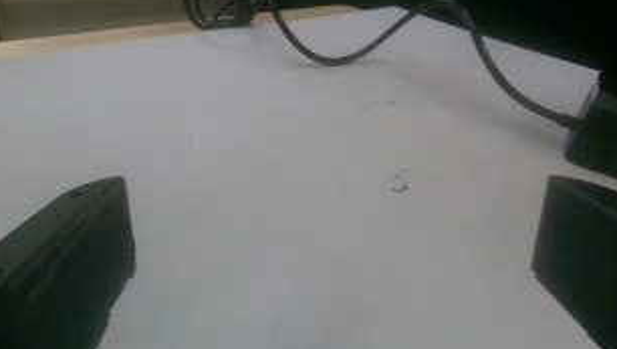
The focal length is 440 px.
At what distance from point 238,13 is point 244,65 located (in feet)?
0.421

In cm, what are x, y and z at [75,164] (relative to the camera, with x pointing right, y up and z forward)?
(-13.4, 0.6, 24.5)

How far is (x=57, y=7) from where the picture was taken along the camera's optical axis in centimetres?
133.9

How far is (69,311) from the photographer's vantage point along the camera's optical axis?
66 mm

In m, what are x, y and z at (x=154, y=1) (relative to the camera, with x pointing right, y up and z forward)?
(-0.561, 0.630, 1.550)

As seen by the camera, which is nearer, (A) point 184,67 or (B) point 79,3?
(A) point 184,67

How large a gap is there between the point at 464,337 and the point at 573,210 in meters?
0.122

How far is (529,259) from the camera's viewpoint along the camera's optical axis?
9.25 inches

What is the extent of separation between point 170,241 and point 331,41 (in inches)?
14.42

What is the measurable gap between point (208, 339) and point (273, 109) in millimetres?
206

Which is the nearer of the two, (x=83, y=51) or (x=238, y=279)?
(x=238, y=279)

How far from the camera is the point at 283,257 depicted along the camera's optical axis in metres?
0.210

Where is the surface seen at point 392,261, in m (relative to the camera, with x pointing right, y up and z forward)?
(0.041, -0.043, 0.218)

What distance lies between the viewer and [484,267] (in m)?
0.225

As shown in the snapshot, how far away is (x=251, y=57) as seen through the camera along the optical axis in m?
0.426

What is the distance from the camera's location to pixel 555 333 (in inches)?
7.72

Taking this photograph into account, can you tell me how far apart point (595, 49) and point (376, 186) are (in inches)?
23.34

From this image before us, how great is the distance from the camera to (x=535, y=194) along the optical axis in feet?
0.955

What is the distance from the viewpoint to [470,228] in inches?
9.81

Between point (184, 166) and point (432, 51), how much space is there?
372 millimetres

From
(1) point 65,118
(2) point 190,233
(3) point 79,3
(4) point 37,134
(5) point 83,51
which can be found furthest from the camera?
(3) point 79,3

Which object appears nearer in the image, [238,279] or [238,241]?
[238,279]

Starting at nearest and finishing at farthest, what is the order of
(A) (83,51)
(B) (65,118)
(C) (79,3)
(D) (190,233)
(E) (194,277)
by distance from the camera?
(E) (194,277), (D) (190,233), (B) (65,118), (A) (83,51), (C) (79,3)
